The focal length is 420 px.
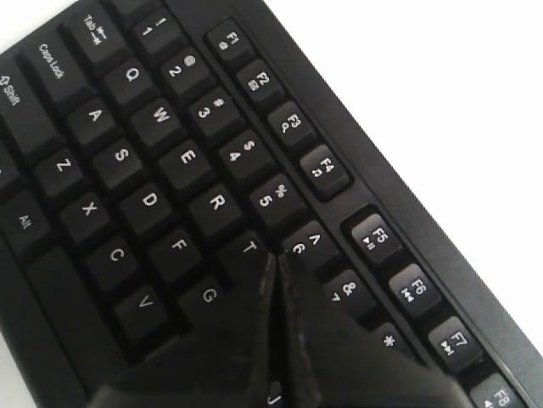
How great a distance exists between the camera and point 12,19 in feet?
0.579

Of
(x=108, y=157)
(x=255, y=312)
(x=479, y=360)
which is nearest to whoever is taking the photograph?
(x=255, y=312)

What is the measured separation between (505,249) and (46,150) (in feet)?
0.550

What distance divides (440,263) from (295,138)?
2.42 inches

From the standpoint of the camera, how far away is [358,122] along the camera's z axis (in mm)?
144

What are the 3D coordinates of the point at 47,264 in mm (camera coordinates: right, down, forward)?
(-76, 27, 143)

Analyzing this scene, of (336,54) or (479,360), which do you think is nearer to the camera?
(479,360)

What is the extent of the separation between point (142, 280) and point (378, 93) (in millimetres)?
110

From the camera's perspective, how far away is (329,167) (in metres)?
0.139

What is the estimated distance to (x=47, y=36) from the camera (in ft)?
0.516

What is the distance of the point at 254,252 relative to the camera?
137mm

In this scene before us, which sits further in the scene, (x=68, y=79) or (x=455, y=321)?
(x=68, y=79)

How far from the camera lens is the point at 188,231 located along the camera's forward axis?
5.53 inches

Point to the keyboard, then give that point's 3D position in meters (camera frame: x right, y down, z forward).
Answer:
(153,153), at (-0.041, -0.012, 0.146)

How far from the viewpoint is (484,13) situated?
166 millimetres

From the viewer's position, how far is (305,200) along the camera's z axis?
0.460ft

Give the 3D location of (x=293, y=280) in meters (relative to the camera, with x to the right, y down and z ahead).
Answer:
(0.005, 0.022, 0.096)

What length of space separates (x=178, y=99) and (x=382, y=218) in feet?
0.266
